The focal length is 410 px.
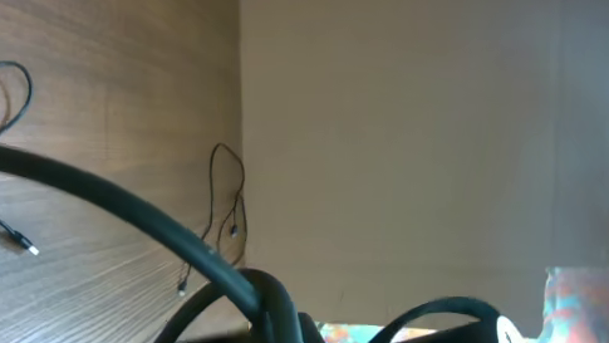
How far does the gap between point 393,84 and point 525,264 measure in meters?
0.470

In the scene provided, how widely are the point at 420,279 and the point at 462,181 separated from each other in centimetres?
23.5

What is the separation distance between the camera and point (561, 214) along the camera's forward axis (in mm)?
843

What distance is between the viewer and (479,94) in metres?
0.847

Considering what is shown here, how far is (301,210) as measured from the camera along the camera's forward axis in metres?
0.943

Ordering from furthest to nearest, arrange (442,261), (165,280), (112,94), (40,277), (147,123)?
1. (442,261)
2. (165,280)
3. (147,123)
4. (112,94)
5. (40,277)

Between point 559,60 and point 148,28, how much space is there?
2.473 ft

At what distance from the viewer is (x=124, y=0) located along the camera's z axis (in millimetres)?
506

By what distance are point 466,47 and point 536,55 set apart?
0.133 m

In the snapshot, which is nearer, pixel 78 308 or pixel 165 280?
pixel 78 308

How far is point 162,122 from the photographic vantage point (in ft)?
1.952

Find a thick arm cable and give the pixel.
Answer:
(261, 324)

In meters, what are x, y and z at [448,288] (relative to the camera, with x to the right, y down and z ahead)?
(0.318, 0.258, 0.900)

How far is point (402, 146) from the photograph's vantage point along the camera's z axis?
34.88 inches

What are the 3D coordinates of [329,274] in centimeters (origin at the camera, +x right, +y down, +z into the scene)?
(5.7, 24.1, 94.6)

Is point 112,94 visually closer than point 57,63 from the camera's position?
No

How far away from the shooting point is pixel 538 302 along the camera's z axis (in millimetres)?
869

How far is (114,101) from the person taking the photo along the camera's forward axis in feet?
1.599
